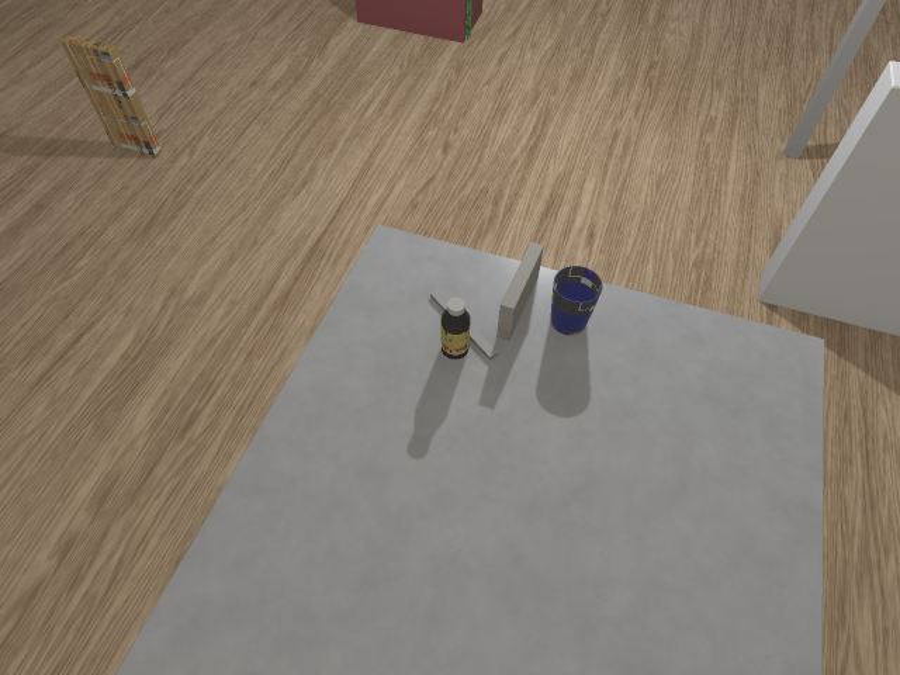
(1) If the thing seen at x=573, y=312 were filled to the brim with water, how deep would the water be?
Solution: 10.3 centimeters.
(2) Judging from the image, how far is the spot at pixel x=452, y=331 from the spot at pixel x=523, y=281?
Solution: 16.3 centimeters.
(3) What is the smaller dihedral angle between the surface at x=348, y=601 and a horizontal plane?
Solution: 0°.
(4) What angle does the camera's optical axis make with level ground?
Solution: 54°.
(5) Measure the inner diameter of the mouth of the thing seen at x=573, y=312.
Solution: 8.2 centimeters.
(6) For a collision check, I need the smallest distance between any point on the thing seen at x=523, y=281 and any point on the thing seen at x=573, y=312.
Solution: 4.4 centimeters.
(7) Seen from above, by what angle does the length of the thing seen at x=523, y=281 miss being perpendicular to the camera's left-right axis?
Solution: 22°.
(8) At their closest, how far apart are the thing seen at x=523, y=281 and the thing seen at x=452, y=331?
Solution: 5.5 centimeters.
